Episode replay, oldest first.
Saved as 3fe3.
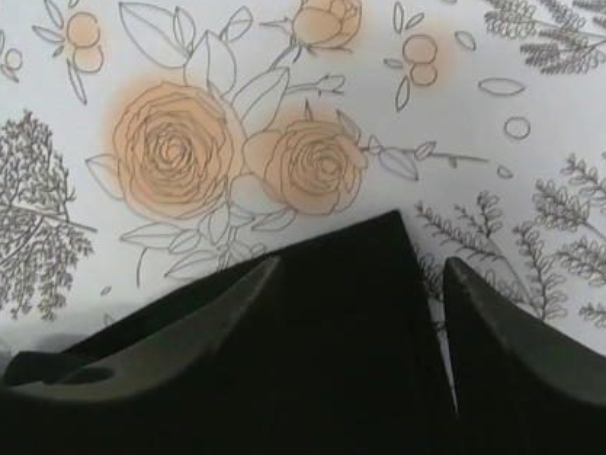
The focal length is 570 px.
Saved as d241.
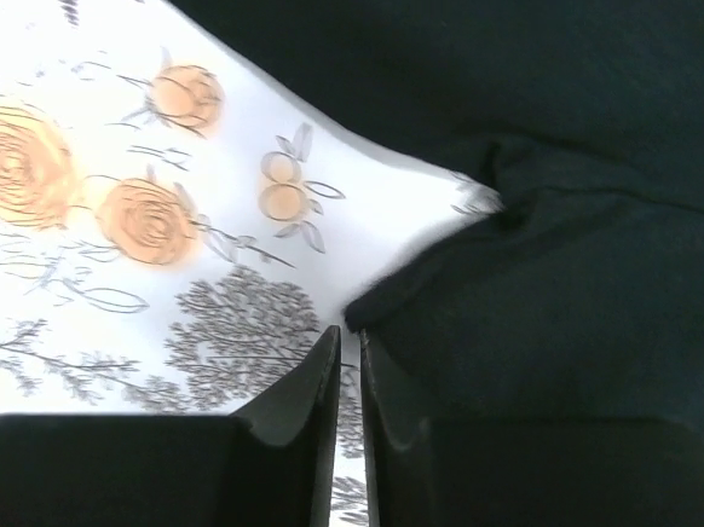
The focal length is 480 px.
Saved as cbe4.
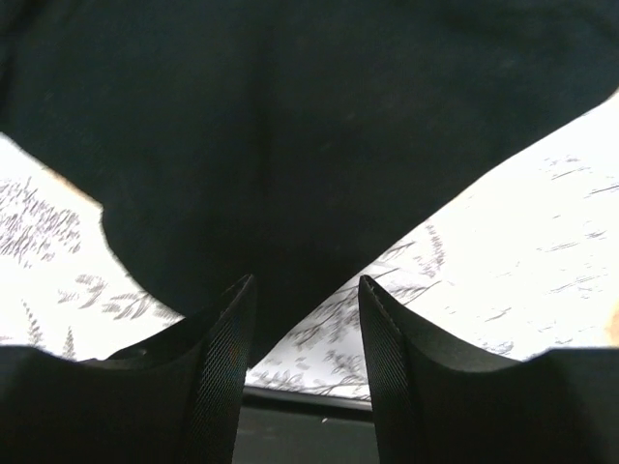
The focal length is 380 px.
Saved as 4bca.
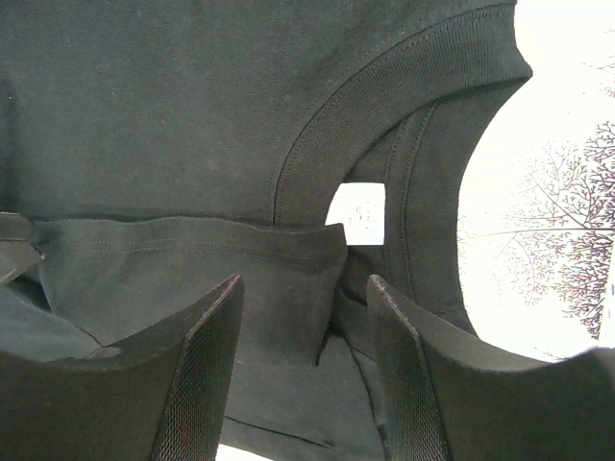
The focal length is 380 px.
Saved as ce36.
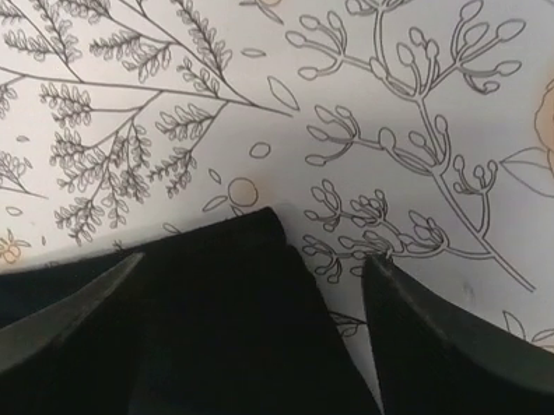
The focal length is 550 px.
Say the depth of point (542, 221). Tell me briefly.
Roughly 13.6cm.

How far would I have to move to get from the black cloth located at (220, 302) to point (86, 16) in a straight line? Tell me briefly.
Straight line: 9.3cm.

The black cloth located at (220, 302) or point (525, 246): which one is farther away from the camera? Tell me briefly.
the black cloth located at (220, 302)

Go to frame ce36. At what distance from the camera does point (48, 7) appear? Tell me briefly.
Roughly 15.9cm from the viewpoint.

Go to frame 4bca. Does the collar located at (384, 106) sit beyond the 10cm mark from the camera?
Yes.

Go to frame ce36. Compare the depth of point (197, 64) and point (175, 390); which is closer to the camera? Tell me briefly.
Going with point (197, 64).

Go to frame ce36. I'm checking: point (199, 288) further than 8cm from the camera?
Yes.

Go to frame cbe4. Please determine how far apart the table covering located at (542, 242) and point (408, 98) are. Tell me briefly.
Best guess: 8.5cm.

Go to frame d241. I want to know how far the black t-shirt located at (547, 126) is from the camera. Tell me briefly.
Looks like 12.8cm.

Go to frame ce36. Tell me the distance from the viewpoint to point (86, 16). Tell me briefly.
Roughly 15.6cm from the viewpoint.

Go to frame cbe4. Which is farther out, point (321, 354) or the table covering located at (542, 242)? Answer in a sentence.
Point (321, 354) is more distant.

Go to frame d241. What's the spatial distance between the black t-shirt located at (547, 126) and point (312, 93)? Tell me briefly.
roughly 6.4cm

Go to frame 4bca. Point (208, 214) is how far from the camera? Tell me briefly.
20.0cm, roughly.

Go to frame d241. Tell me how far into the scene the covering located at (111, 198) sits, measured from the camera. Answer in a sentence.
I'd say 14.2cm.

